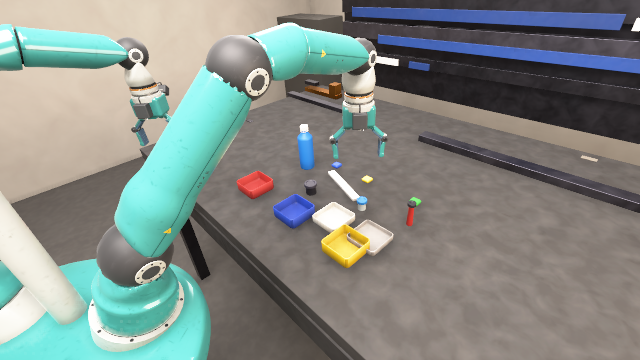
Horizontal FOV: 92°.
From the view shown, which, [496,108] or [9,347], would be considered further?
[496,108]

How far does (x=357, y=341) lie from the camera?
1.942 ft

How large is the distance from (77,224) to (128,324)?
220.9cm

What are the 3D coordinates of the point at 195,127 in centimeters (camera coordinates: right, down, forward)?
(-16.9, -7.1, 42.3)

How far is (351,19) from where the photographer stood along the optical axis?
1896mm

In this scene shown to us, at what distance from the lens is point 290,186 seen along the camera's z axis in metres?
1.038

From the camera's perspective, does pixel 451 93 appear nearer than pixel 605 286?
No

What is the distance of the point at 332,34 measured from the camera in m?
0.539

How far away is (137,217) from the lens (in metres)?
0.439

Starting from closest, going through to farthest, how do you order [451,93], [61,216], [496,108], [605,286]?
[605,286]
[496,108]
[451,93]
[61,216]

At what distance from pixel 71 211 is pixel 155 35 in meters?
1.616

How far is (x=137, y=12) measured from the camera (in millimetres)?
2596

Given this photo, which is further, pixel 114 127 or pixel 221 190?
pixel 114 127

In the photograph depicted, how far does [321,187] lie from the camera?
1.023 m

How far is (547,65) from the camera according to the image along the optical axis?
129.1cm

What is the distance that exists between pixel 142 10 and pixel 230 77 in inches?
113.87

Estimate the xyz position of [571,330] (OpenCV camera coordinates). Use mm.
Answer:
(472, 282, 585)

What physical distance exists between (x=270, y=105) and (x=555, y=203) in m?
1.329

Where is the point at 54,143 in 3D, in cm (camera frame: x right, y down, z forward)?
(-215.8, -29.7, 253.6)

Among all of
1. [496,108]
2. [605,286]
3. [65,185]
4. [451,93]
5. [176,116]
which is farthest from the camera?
[65,185]

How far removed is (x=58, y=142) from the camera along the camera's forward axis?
8.371ft

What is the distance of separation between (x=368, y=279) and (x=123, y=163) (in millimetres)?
2995

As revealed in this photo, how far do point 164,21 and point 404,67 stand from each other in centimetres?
222.9
